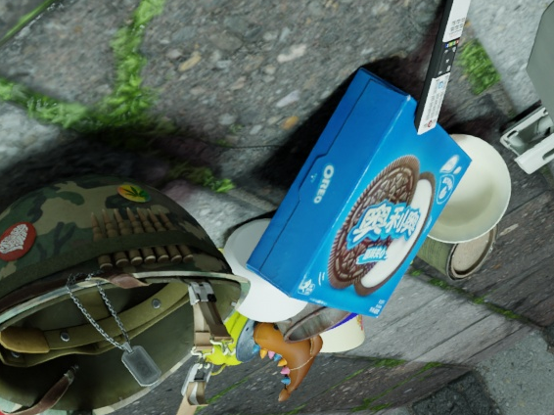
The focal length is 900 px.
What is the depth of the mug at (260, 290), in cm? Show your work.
Opposite edges: (237, 227), (279, 322)
Real size ≈ 10.6 cm
Size in pixels = √((279 - 237)² + (322 - 227)²) = 104 px
Depth = focal length · real size / size in pixels = 900 · 10.6 / 104 = 91.7 cm
